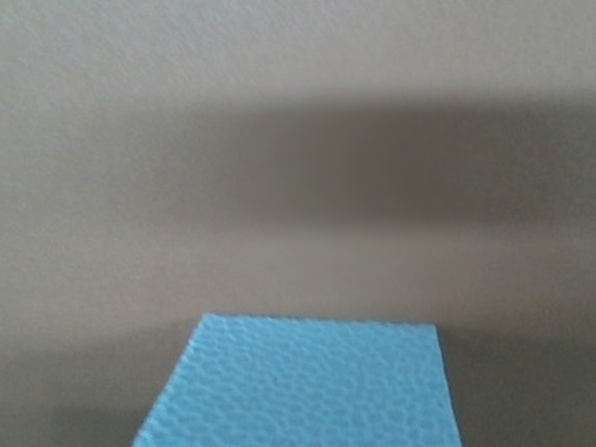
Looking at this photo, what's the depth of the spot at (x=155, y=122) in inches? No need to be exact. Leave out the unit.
6
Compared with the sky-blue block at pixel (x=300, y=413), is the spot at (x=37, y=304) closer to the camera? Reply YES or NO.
NO
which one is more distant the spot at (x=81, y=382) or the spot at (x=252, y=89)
spot at (x=81, y=382)
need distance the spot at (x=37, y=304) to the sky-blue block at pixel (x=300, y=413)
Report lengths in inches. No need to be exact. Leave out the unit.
4
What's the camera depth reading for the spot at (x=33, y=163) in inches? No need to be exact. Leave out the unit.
7
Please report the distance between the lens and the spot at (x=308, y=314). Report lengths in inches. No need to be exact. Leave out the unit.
7
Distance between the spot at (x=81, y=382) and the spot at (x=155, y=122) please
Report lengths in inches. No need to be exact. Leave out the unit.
3
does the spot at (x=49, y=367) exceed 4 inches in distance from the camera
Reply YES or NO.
YES
